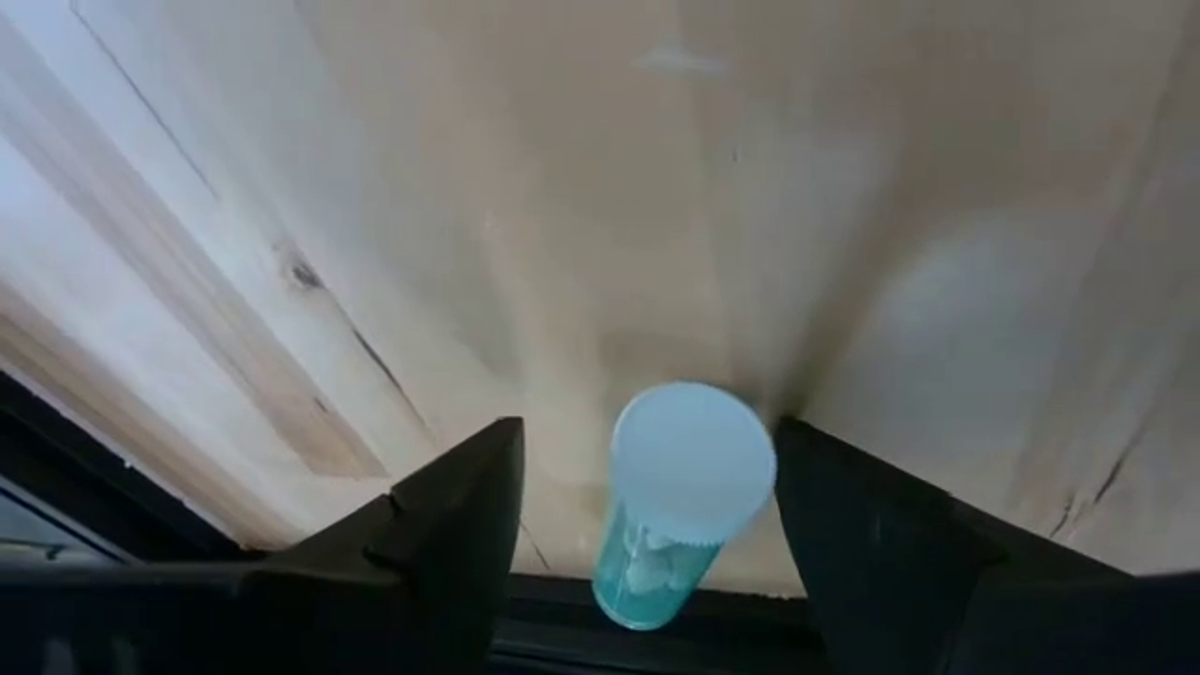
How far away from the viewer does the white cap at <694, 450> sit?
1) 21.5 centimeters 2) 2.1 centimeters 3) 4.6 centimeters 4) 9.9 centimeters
4
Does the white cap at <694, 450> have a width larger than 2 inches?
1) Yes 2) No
2
